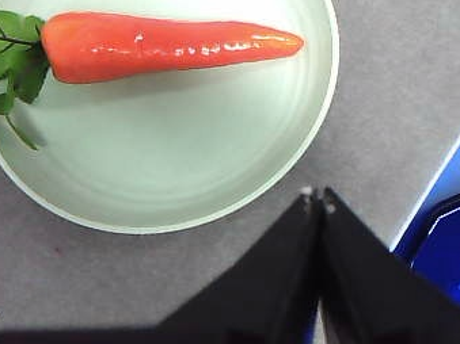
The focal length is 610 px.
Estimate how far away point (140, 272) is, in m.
0.330
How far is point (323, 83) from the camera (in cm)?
33.9
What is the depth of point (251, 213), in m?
0.338
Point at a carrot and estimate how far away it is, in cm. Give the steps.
Pixel: (92, 46)
Edges: (44, 48), (300, 48)
Apparent size = 300 − 44 = 256 px
True size ≈ 13.5 cm
Depth = focal length × true size / apparent size = 610 × 13.5 / 256 = 32.2 cm
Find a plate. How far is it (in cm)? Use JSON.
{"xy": [159, 152], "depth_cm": 34.2}
